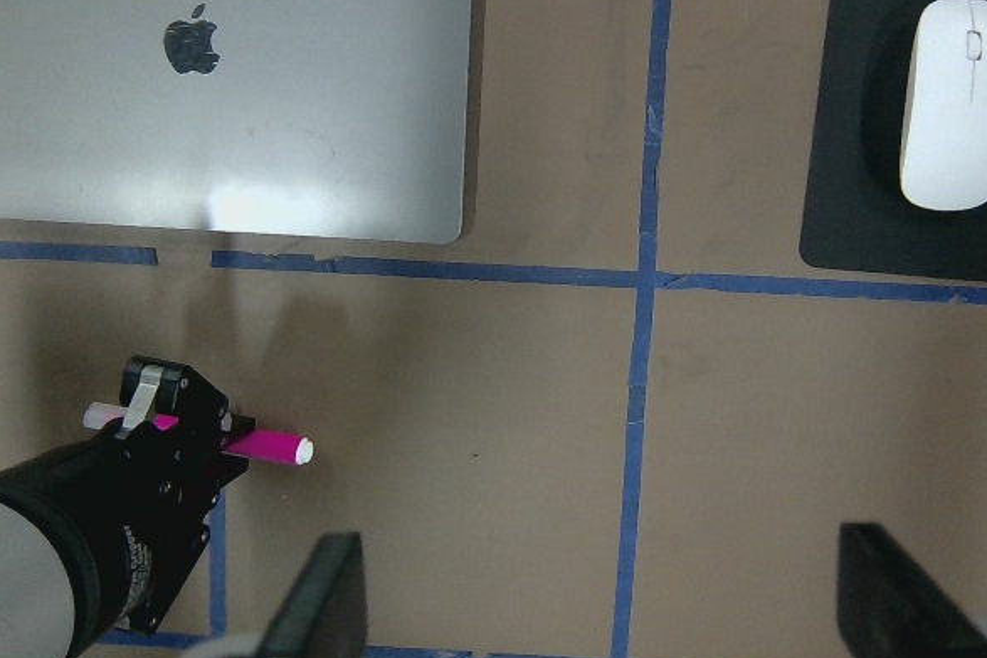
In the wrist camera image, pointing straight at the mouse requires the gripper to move up.
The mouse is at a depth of 40 cm.
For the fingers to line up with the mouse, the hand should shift 21 cm right.
